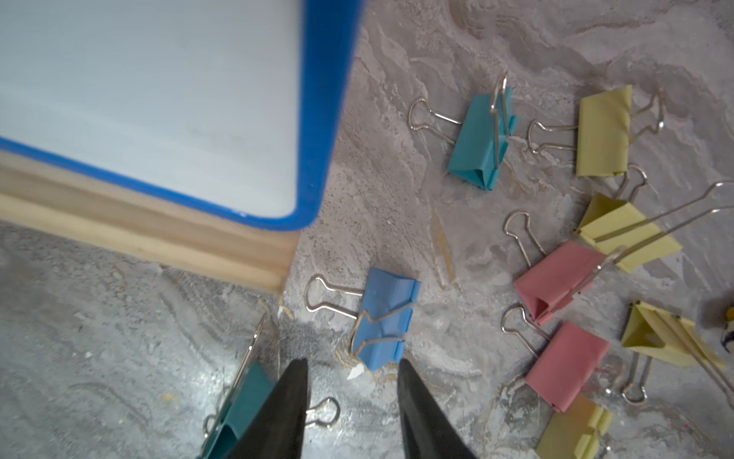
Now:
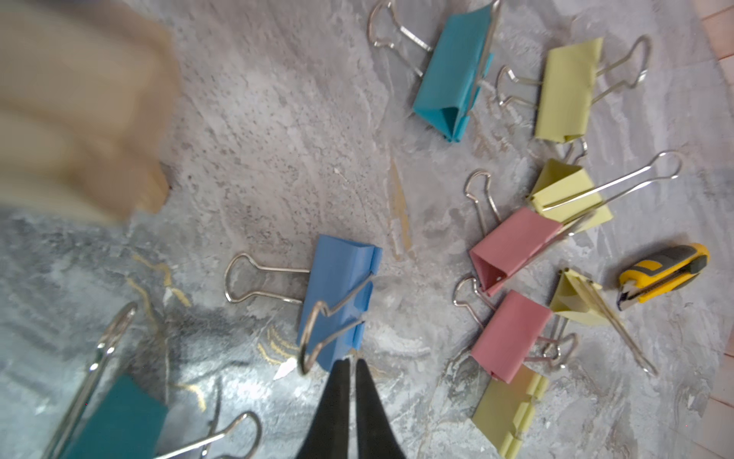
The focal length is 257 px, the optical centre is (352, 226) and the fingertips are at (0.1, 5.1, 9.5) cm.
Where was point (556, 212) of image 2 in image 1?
[610, 244]
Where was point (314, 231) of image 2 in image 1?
[373, 267]
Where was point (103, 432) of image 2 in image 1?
[245, 399]
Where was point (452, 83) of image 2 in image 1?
[476, 150]
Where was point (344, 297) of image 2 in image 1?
[385, 314]
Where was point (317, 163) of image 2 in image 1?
[374, 218]
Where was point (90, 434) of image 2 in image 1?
[239, 400]
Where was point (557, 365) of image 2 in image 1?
[645, 410]
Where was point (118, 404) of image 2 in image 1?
[251, 381]
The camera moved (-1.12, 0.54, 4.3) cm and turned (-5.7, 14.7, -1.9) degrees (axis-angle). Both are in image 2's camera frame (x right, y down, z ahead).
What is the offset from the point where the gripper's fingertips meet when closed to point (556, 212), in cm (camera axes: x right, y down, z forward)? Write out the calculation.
In image 1: (610, 244)
Lens distortion: small
With the camera's turn undone = (610, 244) rotated by (5.7, -14.7, 1.9) degrees = (502, 223)
Disparity in x = 502 - 556 = -54 px
Pixels from centre = 502 - 352 = 150 px
Depth = (focal length × move right - pixels from centre × move ahead) / disparity = (257 × (-1.12) - 150 × 4.3) / (-54) = (-287.84 - 645) / (-54) = -932.84 / (-54) = 17.3 cm
Right of the camera = (x - centre x) × depth / focal length = (556 - 352) × 17.3 / 257 = 13.7 cm
Down from the camera = (y - centre y) × depth / focal length = (212 - 226) × 17.3 / 257 = -0.9 cm
Offset = (right, down, depth) - fingertips = (13.7, -0.9, 17.3) - (0.1, 5.1, 9.5) = (13.6, -6.0, 7.8) cm
Would the fingertips close on that exact spot? no
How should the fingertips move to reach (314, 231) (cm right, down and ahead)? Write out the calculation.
In image 1: (373, 267)
Lens distortion: small, but non-square pixels can throw off triangulation
Depth ≈ 12.2 cm
Right of the camera = (x - centre x) × depth / focal length = (314 - 352) × 12.2 / 257 = -1.8 cm
Down from the camera = (y - centre y) × depth / focal length = (231 - 226) × 12.2 / 257 = 0.2 cm
Offset = (right, down, depth) - fingertips = (-1.8, 0.2, 12.2) - (0.1, 5.1, 9.5) = (-1.9, -4.9, 2.7) cm
Would the fingertips close on that exact spot? no
